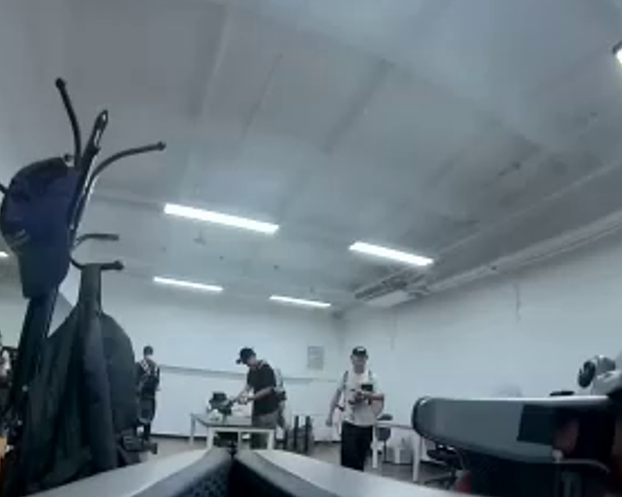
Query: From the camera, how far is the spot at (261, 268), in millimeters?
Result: 6198 millimeters.
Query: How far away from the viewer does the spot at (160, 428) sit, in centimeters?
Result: 479.3 centimeters.
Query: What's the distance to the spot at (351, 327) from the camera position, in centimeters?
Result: 688.5 centimeters.
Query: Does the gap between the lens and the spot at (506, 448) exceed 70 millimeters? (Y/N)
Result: Y.
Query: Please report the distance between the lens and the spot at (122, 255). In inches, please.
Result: 209.8 inches.
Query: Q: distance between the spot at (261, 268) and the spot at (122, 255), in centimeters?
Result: 254.9 centimeters.
